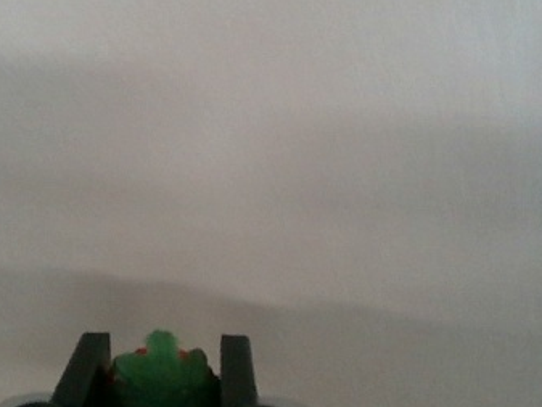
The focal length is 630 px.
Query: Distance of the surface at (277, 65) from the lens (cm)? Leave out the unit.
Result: 18.5
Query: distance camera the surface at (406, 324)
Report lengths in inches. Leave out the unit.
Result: 8.1
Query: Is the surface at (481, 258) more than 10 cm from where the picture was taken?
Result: Yes
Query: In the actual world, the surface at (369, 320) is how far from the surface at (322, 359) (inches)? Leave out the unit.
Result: 0.8
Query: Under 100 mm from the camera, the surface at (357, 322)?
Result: No
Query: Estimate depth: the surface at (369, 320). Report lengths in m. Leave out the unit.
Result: 0.205
